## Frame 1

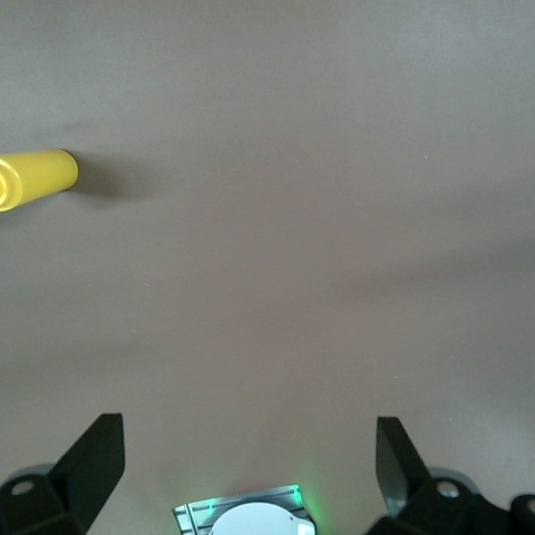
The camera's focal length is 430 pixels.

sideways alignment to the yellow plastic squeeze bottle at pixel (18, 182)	0.219 meters left
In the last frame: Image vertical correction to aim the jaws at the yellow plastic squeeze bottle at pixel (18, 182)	up
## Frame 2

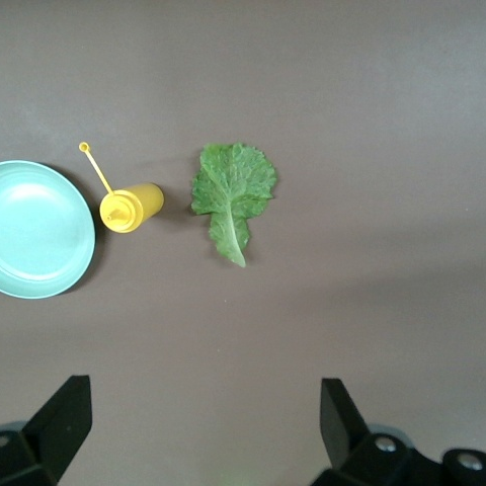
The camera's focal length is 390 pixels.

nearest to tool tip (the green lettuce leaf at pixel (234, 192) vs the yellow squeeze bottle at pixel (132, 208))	the yellow squeeze bottle
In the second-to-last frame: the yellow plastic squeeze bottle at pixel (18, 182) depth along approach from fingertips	0.228 meters
